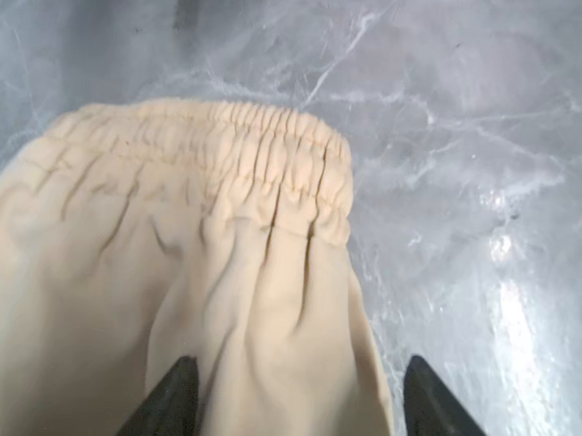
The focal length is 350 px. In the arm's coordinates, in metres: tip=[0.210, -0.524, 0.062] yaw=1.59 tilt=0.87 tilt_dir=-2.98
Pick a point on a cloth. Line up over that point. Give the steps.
Cloth: at (153, 240)
Spot straight below the gripper: (318, 364)
Offset right in the image ≈ -0.061 m
Offset up in the image ≈ 0.043 m
Image right, in the arm's axes = (cos(yaw), sin(yaw)) = (cos(1.59), sin(1.59)) = (-0.019, 1.000)
Image up, in the arm's axes = (-sin(yaw), cos(yaw)) = (-1.000, -0.019)
Move = offset right * image right + offset up * image up = -0.061 * (-0.019, 1.000) + 0.043 * (-1.000, -0.019) = (-0.042, -0.062) m
Target = tip + move = (0.210, -0.524) + (-0.042, -0.062) = (0.168, -0.586) m
Length of the move = sqrt((-0.042)^2 + (-0.062)^2) = 0.075 m
Already lined up (within 0.02 m)? 0.075 >= 0.02, so no
